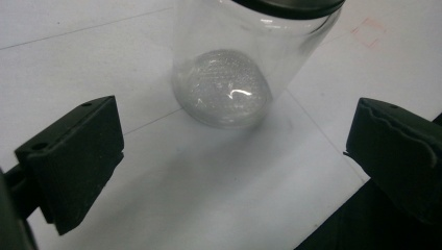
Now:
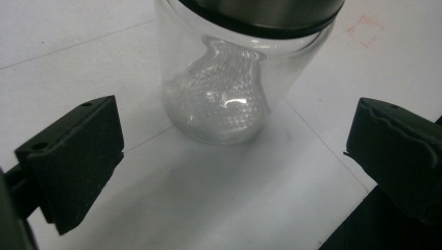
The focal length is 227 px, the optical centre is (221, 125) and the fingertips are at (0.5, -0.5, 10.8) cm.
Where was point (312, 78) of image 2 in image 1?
[315, 73]
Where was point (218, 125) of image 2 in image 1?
[224, 110]
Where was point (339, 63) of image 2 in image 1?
[341, 61]
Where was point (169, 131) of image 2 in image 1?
[177, 113]
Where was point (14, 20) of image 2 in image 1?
[32, 0]
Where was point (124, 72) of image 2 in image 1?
[136, 56]
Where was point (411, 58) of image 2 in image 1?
[411, 61]
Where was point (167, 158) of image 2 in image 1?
[174, 138]
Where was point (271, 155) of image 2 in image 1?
[273, 142]
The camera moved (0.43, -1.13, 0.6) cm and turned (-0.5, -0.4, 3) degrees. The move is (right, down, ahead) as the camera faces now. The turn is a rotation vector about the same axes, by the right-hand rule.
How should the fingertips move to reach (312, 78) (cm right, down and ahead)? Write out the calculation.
In image 1: (315, 73)
Lens distortion: small
Corrected for the turn = (315, 73) rotated by (0.5, 0.4, -3) degrees = (314, 66)
Disparity in y = 66 - 78 = -12 px
Pixels from centre = 66 - 125 = -59 px
Depth = (focal length * move down - pixels from centre * move ahead) / disparity = (227 * (-1.13) - (-59) * 0.6) / (-12) = (-256.51 - (-35.4)) / (-12) = -221.11 / (-12) = 18.4 cm
Right of the camera = (x - centre x) * depth / focal length = (312 - 221) * 18.4 / 227 = 7.4 cm
Down from the camera = (y - centre y) * depth / focal length = (78 - 125) * 18.4 / 227 = -3.8 cm
From the fingertips = (right, down, depth) - fingertips = (7.4, -3.8, 18.4) - (0.5, -0.5, 10.8) = (6.9, -3.3, 7.6) cm
Is that point where the fingertips would close? no
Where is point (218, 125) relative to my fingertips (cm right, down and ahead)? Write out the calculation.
In image 1: (224, 110)
Lens distortion: small
Corrected for the turn = (224, 110) rotated by (0.5, 0.4, -3) degrees = (225, 108)
Disparity in y = 108 - 125 = -17 px
Pixels from centre = 108 - 125 = -17 px
Depth = (focal length * move down - pixels from centre * move ahead) / disparity = (227 * (-1.13) - (-17) * 0.6) / (-17) = (-256.51 - (-10.2)) / (-17) = -246.31 / (-17) = 14.5 cm
Right of the camera = (x - centre x) * depth / focal length = (218 - 221) * 14.5 / 227 = -0.2 cm
Down from the camera = (y - centre y) * depth / focal length = (125 - 125) * 14.5 / 227 = 0.0 cm
From the fingertips = (right, down, depth) - fingertips = (-0.2, 0.0, 14.5) - (0.5, -0.5, 10.8) = (-0.7, 0.5, 3.7) cm
Is that point where the fingertips would close? no
